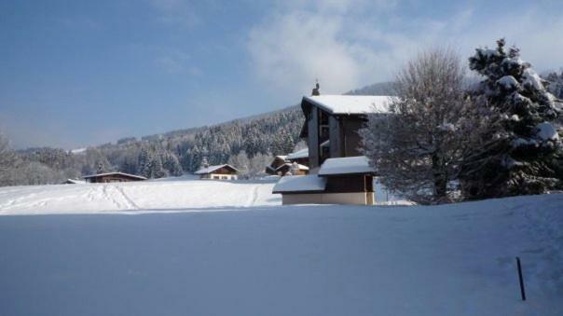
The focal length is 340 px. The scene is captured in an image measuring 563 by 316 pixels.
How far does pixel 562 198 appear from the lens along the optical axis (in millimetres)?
10164

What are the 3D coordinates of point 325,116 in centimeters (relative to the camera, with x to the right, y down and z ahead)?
(449, -426, 3438)

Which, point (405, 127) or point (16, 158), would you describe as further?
point (16, 158)

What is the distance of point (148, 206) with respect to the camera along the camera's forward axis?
1442 inches

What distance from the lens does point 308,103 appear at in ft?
120

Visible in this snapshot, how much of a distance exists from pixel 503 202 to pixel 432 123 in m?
6.42

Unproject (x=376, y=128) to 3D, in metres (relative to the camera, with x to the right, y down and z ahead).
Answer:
(5.06, -1.59, 18.09)

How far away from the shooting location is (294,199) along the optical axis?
26.7 meters

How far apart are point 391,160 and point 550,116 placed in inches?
303

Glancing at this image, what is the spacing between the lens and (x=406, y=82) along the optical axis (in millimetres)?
18906

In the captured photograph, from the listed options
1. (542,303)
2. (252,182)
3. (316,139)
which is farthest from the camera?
(252,182)

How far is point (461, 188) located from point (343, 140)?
519 inches

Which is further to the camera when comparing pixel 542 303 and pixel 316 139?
pixel 316 139

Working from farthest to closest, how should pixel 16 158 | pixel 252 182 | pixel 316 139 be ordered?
pixel 252 182
pixel 16 158
pixel 316 139

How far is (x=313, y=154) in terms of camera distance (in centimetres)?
3666

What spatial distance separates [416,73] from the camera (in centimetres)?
1878

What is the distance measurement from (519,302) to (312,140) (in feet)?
102

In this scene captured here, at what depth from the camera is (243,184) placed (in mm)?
59000

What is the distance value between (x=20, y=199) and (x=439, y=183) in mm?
42293

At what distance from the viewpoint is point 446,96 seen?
17297 millimetres

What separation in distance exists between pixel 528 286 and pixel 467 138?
11.8 metres

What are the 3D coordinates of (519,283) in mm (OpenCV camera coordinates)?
(4261, 2252, 6059)

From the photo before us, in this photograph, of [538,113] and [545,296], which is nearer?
[545,296]
